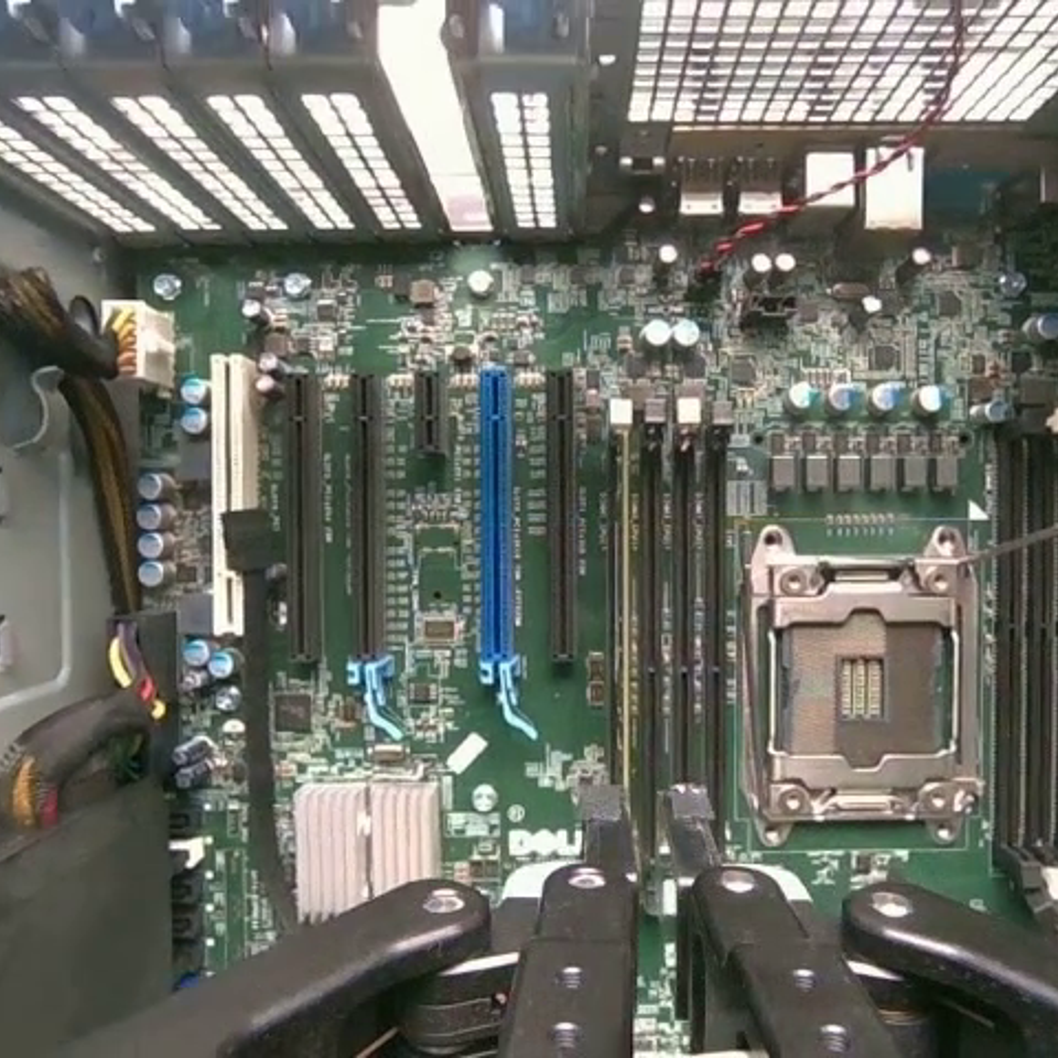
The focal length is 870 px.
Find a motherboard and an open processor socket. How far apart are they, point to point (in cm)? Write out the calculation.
Motherboard: at (433, 574), depth ≈ 27.8 cm
Open processor socket: at (856, 673), depth ≈ 27.8 cm
Difference across the image ≈ 13.9 cm
Depth difference = 27.8 − 27.8 = 0.0 cm
Total distance = √(difference across the image² + depth difference²) = √(13.9² + 0.0²) = 13.9 cm
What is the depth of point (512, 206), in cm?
24.6
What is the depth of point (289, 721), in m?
0.278
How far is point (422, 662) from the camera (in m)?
0.279
